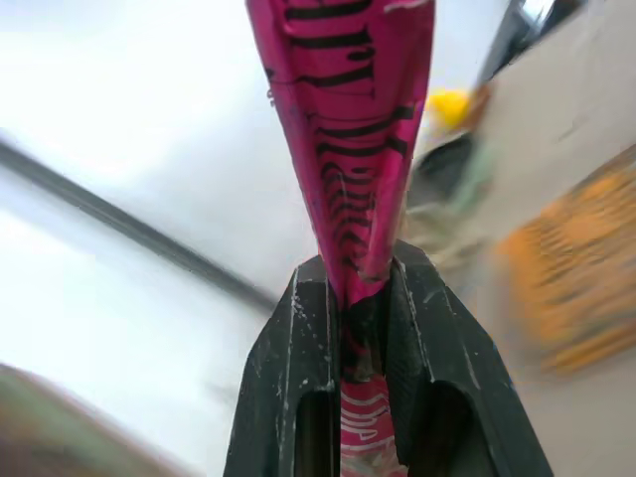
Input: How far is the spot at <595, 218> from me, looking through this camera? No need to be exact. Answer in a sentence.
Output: It's 13 inches away.
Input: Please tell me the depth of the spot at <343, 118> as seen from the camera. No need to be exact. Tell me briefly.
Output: Roughly 2 inches from the viewpoint.
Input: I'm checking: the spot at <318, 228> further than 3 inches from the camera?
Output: no
